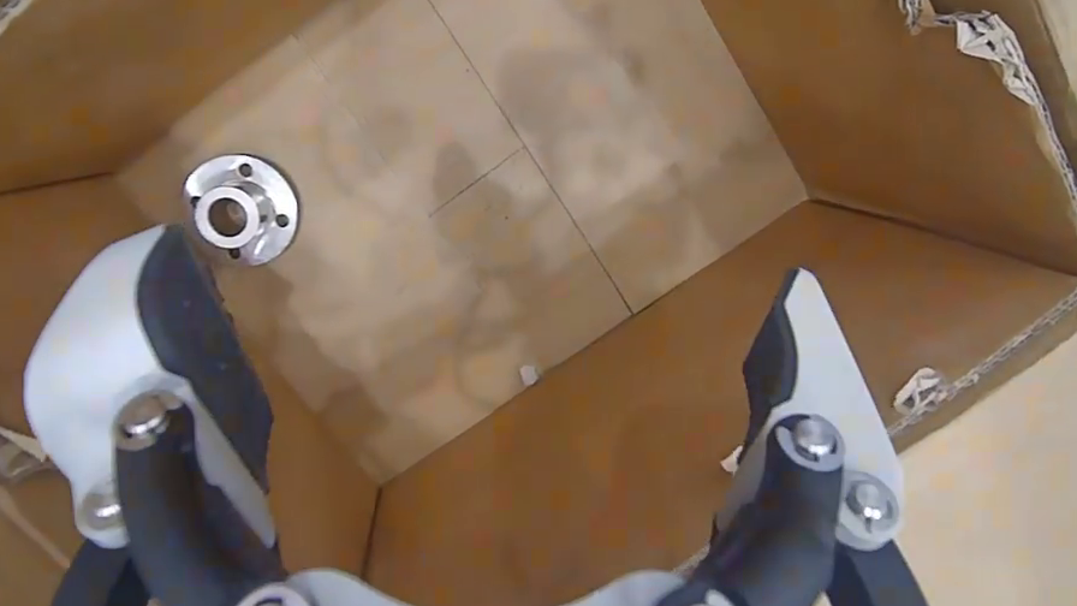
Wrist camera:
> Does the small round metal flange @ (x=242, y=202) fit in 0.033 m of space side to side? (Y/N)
N
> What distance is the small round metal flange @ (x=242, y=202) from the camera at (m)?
about 0.284 m
